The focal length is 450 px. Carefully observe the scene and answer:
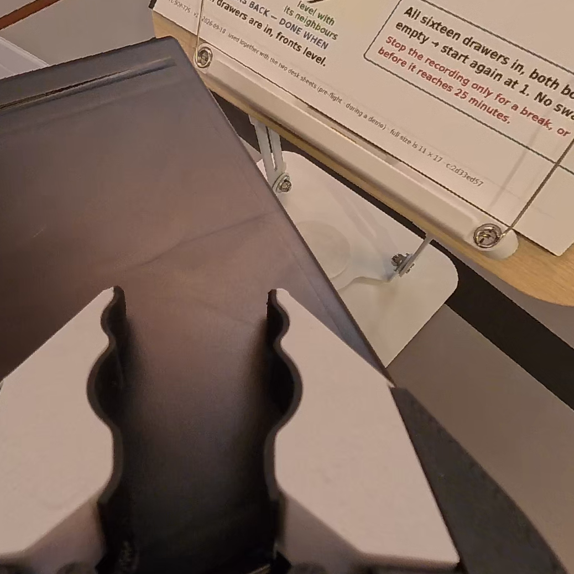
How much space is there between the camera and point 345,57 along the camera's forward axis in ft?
0.897

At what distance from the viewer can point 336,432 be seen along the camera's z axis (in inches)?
3.26

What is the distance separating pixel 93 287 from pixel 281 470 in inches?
4.41

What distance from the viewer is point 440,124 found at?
0.861 ft

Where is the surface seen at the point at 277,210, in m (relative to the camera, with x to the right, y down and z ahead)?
(-0.007, -0.028, 0.185)

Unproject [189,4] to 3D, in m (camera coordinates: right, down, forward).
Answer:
(-0.066, -0.175, 0.297)

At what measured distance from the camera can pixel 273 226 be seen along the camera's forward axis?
7.11 inches

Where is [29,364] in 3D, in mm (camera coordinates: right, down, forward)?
(-56, 17, 86)

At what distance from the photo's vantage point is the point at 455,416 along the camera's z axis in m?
0.386

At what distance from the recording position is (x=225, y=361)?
14.9 centimetres

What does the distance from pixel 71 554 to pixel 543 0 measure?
29.1 centimetres

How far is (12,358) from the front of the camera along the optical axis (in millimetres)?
135

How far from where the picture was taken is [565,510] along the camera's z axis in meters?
0.363

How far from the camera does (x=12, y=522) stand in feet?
0.180
